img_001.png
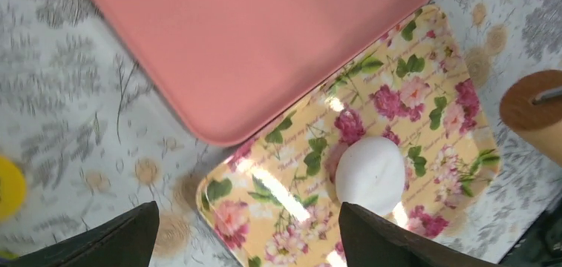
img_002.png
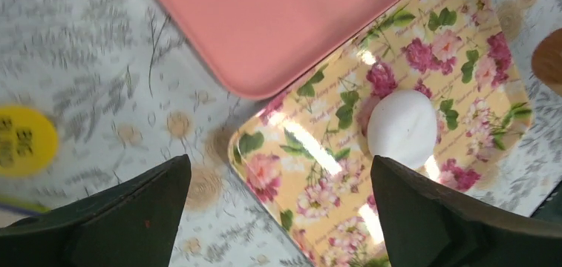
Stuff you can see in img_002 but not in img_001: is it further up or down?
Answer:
down
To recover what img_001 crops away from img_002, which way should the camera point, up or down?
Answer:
down
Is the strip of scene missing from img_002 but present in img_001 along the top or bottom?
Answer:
top
